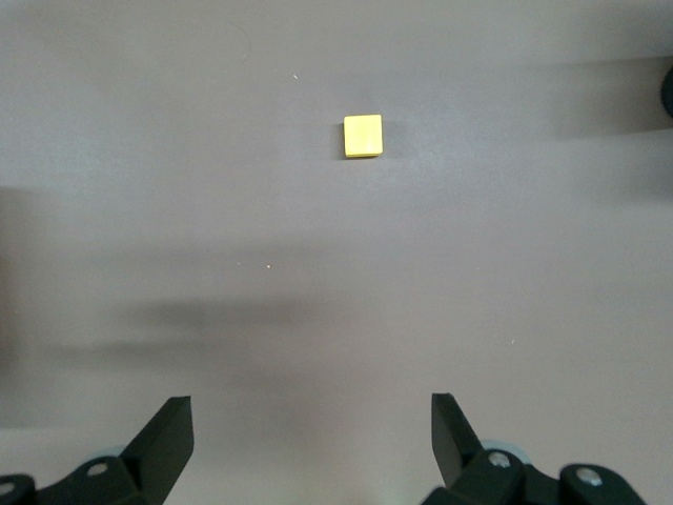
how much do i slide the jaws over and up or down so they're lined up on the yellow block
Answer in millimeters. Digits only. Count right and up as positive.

[+47, +178]

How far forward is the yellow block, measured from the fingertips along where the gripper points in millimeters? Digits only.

398

